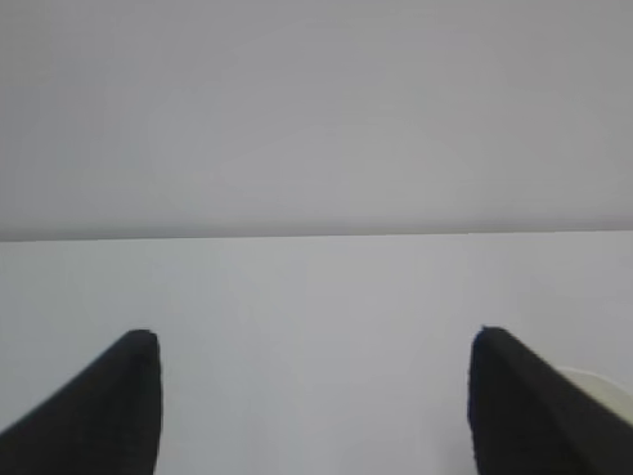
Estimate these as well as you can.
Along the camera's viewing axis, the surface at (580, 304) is 63 cm out.
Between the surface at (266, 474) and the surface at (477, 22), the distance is 44 cm.
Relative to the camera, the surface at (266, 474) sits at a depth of 47 cm.
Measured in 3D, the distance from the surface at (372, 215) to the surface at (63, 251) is 34 cm.
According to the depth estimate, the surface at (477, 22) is 60 cm from the camera.
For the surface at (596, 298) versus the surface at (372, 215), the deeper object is the surface at (372, 215).
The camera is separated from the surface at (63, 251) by 68 cm.
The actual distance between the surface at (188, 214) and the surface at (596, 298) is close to 44 cm.
